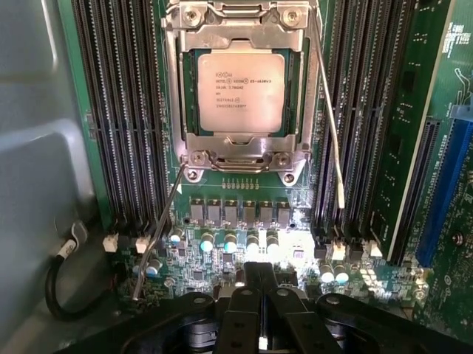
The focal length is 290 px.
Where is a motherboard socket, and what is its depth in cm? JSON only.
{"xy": [194, 144], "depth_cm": 15.7}
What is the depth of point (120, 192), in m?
0.18
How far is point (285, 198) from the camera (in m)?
0.17
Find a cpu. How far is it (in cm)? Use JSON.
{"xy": [240, 90], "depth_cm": 14.5}
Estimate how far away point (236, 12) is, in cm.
13.3
